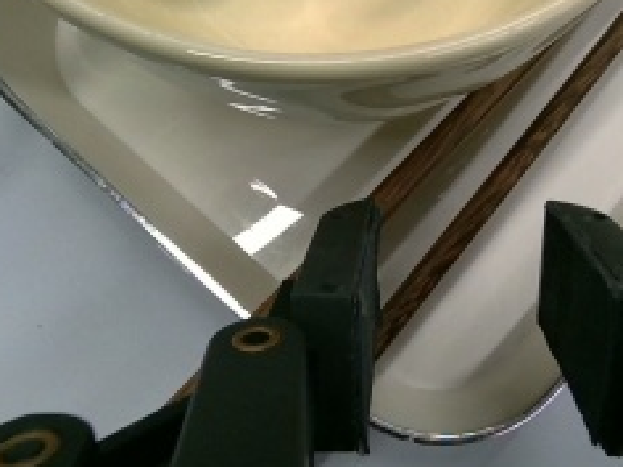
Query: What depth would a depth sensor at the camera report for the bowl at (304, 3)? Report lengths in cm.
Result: 13.4 centimeters
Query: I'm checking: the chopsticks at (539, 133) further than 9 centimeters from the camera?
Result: yes
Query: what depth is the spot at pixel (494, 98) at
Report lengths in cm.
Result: 13.1 centimeters
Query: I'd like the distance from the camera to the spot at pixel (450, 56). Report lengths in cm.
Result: 6.8 centimeters
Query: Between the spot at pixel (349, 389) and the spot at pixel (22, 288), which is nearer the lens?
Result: the spot at pixel (349, 389)
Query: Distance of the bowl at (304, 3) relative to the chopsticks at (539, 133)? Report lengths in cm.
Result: 6.2 centimeters
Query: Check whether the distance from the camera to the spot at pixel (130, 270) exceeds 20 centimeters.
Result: no
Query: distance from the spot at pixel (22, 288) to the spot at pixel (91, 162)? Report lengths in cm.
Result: 3.8 centimeters
